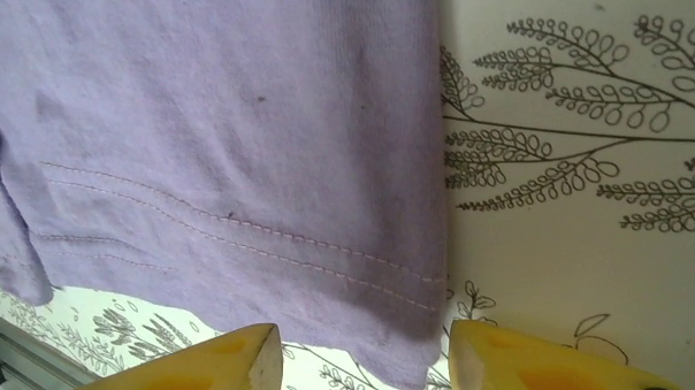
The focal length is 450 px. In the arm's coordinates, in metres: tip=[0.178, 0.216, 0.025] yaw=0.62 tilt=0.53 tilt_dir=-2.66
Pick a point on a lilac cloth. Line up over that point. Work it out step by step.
Lilac cloth: pixel (214, 113)
Where the gripper would land: (385, 316)
Offset right in the image ≈ -0.045 m
Offset up in the image ≈ 0.042 m
Image right, in the arm's axes = (cos(yaw), sin(yaw)) = (cos(0.62), sin(0.62)) = (0.814, 0.581)
Image up, in the arm's axes = (-sin(yaw), cos(yaw)) = (-0.581, 0.814)
Move = offset right × image right + offset up × image up = -0.045 × (0.814, 0.581) + 0.042 × (-0.581, 0.814) = (-0.061, 0.008) m
Goal = tip + move = (0.178, 0.216) + (-0.061, 0.008) = (0.117, 0.224) m
Length of the move = √((-0.061)² + 0.008²) = 0.062 m
Lined up to begin with (within 0.02 m)? 0.062 ≥ 0.02, so no
